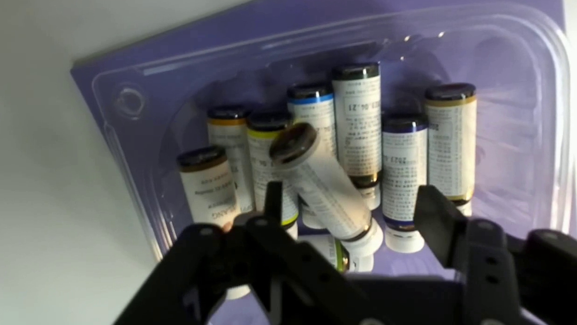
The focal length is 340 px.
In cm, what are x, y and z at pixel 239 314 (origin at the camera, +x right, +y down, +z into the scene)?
(-3.3, 10.1, 22.8)

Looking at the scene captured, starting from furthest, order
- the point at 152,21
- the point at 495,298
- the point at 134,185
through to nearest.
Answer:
the point at 134,185 > the point at 152,21 > the point at 495,298

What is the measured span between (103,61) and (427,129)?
0.575 feet

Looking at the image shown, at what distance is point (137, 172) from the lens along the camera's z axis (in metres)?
0.20

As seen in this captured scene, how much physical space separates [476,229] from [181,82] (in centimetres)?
15.7

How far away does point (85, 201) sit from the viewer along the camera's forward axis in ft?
0.69

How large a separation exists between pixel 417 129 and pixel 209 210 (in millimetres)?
110

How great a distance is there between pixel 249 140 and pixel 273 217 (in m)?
0.05

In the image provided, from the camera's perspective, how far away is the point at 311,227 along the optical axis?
0.20 m

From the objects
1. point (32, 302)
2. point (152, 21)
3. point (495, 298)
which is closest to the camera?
point (495, 298)

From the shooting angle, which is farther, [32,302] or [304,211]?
[32,302]

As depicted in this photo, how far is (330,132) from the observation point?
174 mm

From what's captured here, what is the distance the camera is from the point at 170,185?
204mm

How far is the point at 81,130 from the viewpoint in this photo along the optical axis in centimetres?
19.7

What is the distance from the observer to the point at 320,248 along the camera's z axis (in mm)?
197

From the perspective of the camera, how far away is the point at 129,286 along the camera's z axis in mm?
231

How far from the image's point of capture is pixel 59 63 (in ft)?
0.61

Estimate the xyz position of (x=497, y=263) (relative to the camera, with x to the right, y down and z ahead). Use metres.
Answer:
(0.057, 0.028, 0.094)

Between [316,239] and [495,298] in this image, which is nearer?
[495,298]

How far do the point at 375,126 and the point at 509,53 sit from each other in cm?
8.5

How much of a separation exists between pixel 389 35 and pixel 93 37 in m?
0.16

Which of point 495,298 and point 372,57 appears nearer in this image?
point 495,298

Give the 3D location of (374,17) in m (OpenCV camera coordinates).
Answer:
(0.045, -0.076, 0.178)
